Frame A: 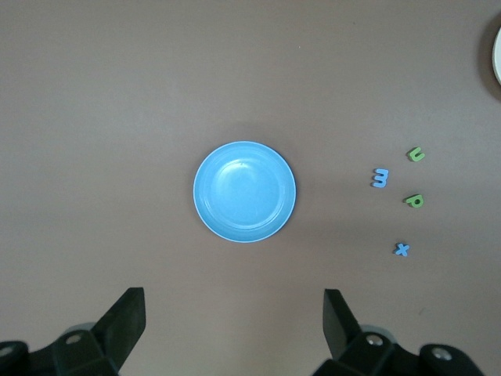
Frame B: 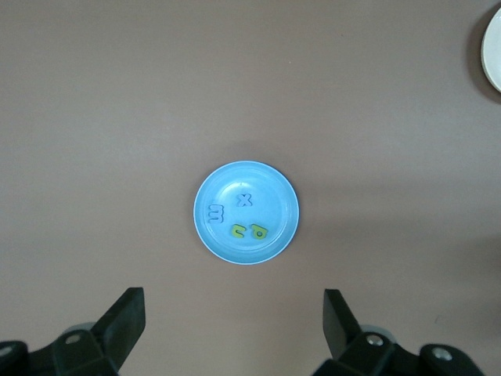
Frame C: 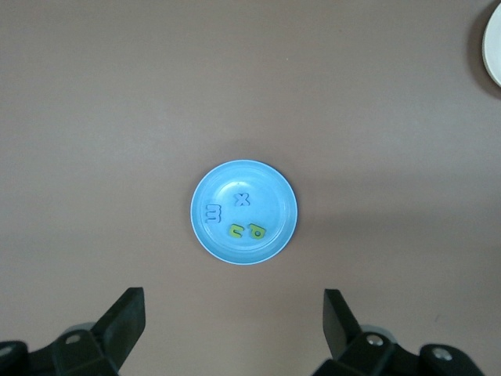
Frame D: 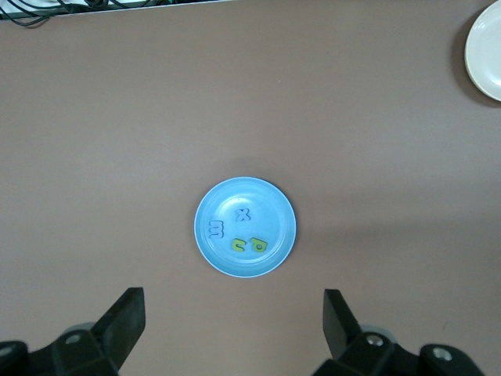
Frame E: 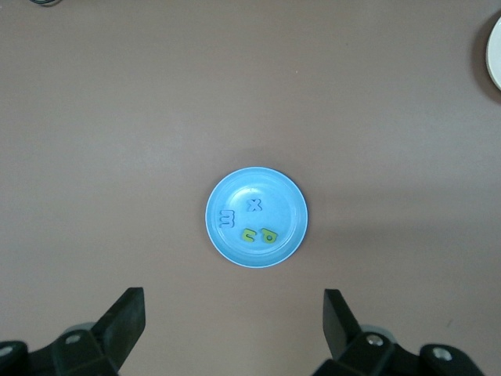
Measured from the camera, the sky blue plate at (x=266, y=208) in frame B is 60 centimeters away.
